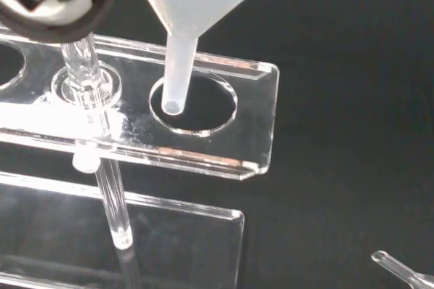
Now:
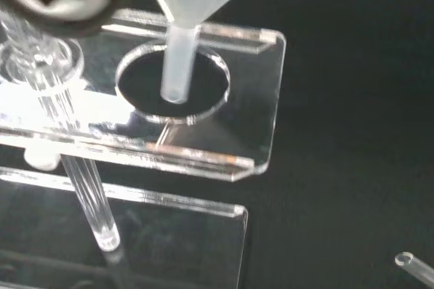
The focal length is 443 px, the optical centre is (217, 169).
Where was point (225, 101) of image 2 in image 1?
[233, 118]
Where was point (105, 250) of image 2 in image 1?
[119, 249]
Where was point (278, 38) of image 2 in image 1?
[273, 68]
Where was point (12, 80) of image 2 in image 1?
[65, 99]
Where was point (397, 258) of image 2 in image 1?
[373, 256]
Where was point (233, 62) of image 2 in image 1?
[238, 87]
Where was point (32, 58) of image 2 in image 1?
[81, 83]
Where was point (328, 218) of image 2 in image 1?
[314, 221]
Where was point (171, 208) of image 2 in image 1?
[178, 212]
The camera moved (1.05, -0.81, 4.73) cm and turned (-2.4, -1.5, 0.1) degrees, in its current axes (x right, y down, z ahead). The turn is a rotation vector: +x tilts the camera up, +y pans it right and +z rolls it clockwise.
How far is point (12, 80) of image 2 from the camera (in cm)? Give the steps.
In image 1: (65, 99)
Lens distortion: small
Corrected for the turn = (65, 99) rotated by (2.4, 1.5, -0.1) degrees = (77, 81)
Parallax in x = 77 - 12 = 65 px
Pixels from centre = 77 - 217 = -140 px
Depth = (focal length * move right - pixels from centre * move ahead) / parallax = (443 * 1.05 - (-140) * 4.73) / 65 = (465.15 - (-662.2)) / 65 = 1127.35 / 65 = 17.3 cm
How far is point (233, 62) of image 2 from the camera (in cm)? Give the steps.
In image 1: (238, 87)
Lens distortion: small
Corrected for the turn = (238, 87) rotated by (2.4, 1.5, -0.1) degrees = (250, 67)
Parallax in x = 250 - 233 = 17 px
Pixels from centre = 250 - 217 = 33 px
Depth = (focal length * move right - pixels from centre * move ahead) / parallax = (443 * 1.05 - 33 * 4.73) / 17 = (465.15 - 156.09) / 17 = 309.06 / 17 = 18.2 cm
